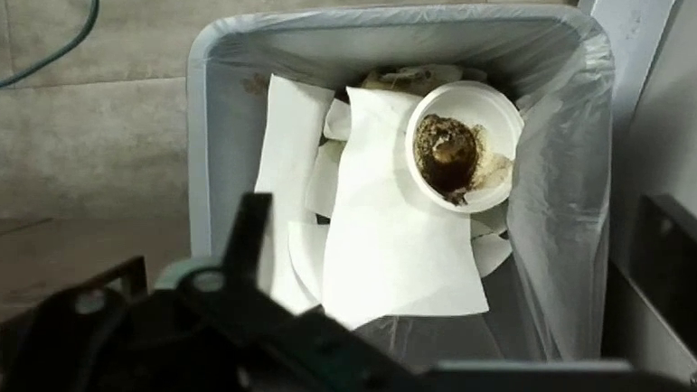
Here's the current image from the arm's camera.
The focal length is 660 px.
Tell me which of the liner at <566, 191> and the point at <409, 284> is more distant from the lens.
That would be the point at <409, 284>.
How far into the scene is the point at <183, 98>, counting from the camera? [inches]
48.1 in, roughly.
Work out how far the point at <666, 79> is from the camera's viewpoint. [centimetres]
I'd say 80.9 cm.
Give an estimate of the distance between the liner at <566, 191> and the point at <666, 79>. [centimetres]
Just about 30.9 cm.
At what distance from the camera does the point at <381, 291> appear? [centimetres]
Around 75.4 cm.
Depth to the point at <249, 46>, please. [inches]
Roughly 25.5 in.
